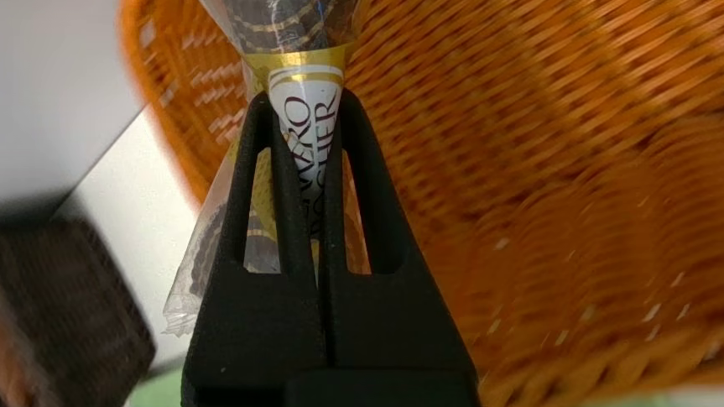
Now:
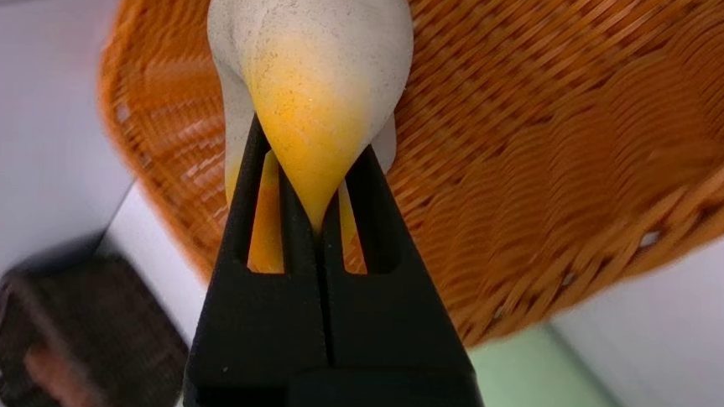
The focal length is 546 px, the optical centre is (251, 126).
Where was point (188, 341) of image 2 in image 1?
[152, 328]
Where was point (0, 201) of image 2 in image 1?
out of view
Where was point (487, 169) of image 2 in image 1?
[619, 164]
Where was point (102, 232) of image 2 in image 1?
[69, 189]
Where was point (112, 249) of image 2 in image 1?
[77, 212]
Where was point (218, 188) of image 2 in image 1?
hidden
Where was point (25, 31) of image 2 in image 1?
out of view
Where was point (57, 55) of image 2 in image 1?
out of view
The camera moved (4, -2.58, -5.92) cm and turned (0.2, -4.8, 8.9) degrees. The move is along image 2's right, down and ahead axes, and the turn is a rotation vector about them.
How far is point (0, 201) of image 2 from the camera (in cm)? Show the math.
Match in image 1: out of view, so can't triangulate
Estimated depth ≈ 35.4 cm
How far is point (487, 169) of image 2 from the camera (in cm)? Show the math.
Match in image 1: (619, 164)
Lens distortion: small
Without the rotation = (619, 164) rotated by (-0.2, 4.8, -8.9) degrees = (691, 104)
Shift in x = 691 - 487 = 204 px
Pixels from centre = 691 - 251 = 440 px
Depth = (focal length · move right - pixels from centre · move ahead) / shift = (546 · 4 - 440 · (-5.92)) / 204 = (2184 - (-2604.8)) / 204 = 4788.8 / 204 = 23.5 cm
